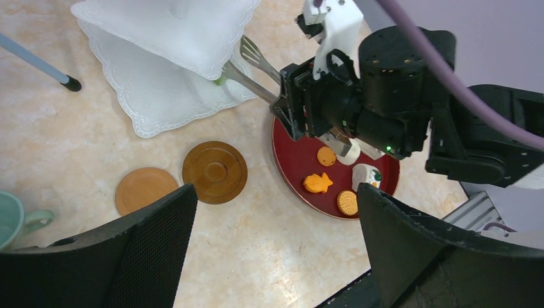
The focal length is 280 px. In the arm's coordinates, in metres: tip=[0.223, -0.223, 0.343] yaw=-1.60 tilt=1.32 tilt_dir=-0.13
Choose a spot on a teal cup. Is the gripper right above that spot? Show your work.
Teal cup: pixel (13, 218)
Where the gripper would land: (199, 248)
Error right in the image ≈ -0.228 m
Error up in the image ≈ 0.022 m
Image right, in the arm's axes = (cos(yaw), sin(yaw)) = (cos(-1.60), sin(-1.60)) = (-0.029, -1.000)
Image up, in the arm's axes = (-sin(yaw), cos(yaw)) = (1.000, -0.029)
Move = error right * image right + error up * image up = -0.228 * (-0.029, -1.000) + 0.022 * (1.000, -0.029) = (0.029, 0.227) m
New position = tip + move = (0.223, -0.223) + (0.029, 0.227) = (0.252, 0.004) m
Length of the move = sqrt(0.029^2 + 0.227^2) = 0.229 m
Lined up (within 0.02 m)? 0.229 >= 0.02, so no
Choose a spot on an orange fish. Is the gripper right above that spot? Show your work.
Orange fish: pixel (317, 183)
Where the gripper would land: (199, 248)
Error right in the image ≈ 0.201 m
Error up in the image ≈ 0.123 m
Image right, in the arm's axes = (cos(yaw), sin(yaw)) = (cos(-1.60), sin(-1.60)) = (-0.029, -1.000)
Image up, in the arm's axes = (-sin(yaw), cos(yaw)) = (1.000, -0.029)
Move = error right * image right + error up * image up = 0.201 * (-0.029, -1.000) + 0.123 * (1.000, -0.029) = (0.117, -0.205) m
New position = tip + move = (0.223, -0.223) + (0.117, -0.205) = (0.340, -0.428) m
Length of the move = sqrt(0.117^2 + (-0.205)^2) = 0.236 m
Lined up (within 0.02 m)? 0.236 >= 0.02, so no
